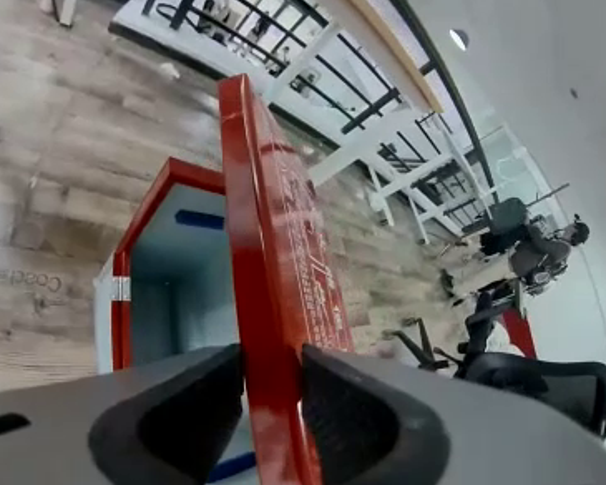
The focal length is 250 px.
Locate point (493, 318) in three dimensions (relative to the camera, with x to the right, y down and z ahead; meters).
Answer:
(0.960, 0.385, 1.103)

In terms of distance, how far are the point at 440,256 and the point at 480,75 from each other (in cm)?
463.0

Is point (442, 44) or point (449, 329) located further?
point (442, 44)

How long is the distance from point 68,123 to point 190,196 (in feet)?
2.434

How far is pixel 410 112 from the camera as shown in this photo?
2.294 ft

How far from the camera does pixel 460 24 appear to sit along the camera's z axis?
12.419ft

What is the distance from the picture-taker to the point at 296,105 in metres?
1.577

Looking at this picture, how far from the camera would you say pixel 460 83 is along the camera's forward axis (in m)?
4.658

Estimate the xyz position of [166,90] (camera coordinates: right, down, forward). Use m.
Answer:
(-0.589, -0.669, 0.890)

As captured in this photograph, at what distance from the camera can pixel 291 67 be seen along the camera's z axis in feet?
3.765

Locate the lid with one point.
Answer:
[271, 208]

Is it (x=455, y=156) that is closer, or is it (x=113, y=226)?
(x=113, y=226)

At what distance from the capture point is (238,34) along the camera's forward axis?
105.1cm

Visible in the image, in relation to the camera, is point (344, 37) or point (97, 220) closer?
point (97, 220)

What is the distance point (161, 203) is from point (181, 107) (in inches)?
36.97

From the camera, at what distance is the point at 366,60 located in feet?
4.571

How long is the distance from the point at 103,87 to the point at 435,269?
312.3 centimetres

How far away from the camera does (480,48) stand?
400.4 cm
